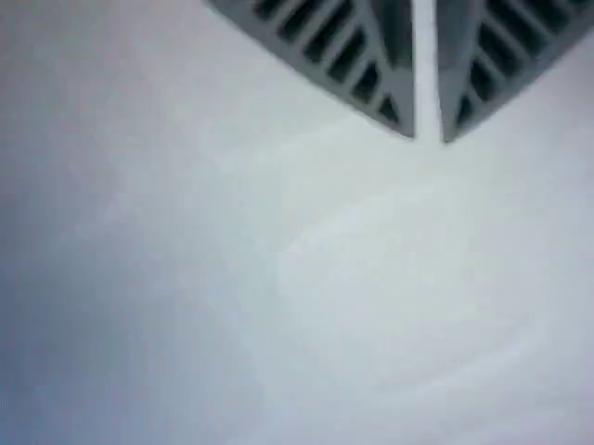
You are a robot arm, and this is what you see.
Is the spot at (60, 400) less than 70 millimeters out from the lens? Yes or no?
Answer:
no
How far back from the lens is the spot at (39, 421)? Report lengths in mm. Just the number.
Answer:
162
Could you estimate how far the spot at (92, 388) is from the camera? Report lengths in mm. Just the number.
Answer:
167
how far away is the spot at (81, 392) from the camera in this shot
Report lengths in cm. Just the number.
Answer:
16.7
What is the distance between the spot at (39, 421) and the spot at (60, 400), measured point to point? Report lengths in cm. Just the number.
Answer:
1.0
